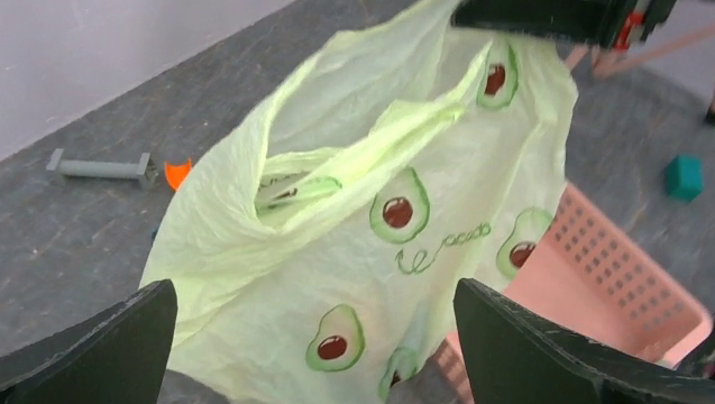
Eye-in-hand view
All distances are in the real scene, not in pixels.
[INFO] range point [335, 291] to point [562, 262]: 32.2 cm
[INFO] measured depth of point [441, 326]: 39.4 cm
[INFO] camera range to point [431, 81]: 31.0 cm
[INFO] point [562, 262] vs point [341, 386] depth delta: 17.9 cm
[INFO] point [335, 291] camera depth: 32.5 cm
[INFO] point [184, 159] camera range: 59.4 cm
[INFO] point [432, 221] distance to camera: 35.0 cm
